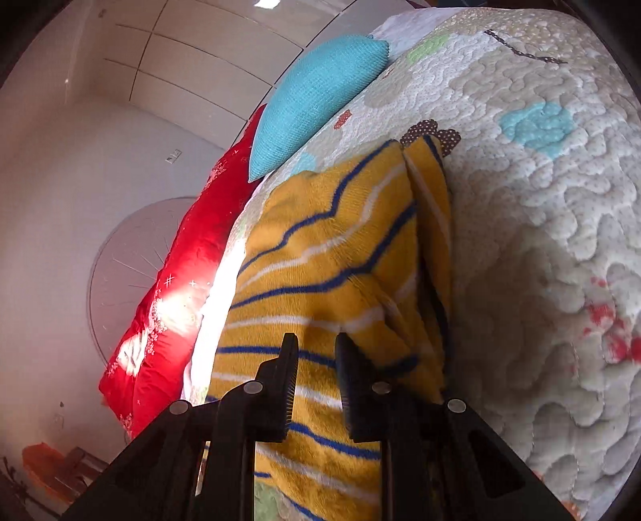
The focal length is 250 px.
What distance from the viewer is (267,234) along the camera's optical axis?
192 millimetres

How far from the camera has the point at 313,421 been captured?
0.10 meters

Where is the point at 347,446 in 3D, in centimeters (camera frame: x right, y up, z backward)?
(1.3, -7.1, -8.4)

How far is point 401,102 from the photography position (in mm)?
221

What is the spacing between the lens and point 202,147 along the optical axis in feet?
6.44

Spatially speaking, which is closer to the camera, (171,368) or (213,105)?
(171,368)

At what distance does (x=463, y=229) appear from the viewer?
0.12m

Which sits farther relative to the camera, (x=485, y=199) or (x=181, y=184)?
(x=181, y=184)

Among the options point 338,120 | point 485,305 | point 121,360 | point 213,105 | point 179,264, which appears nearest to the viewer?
point 485,305

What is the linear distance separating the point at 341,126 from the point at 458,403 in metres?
0.38

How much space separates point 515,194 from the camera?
9.4 centimetres

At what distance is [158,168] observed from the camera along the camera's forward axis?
159.1 centimetres

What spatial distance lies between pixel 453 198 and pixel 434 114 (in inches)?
4.52

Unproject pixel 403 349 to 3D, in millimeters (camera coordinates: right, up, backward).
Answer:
(36, -30, -94)

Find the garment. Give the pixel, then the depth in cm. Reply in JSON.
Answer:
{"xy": [333, 249], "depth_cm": 12.7}

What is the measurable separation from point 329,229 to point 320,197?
0.03 m

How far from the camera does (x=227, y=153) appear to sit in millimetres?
884

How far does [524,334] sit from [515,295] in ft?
0.06
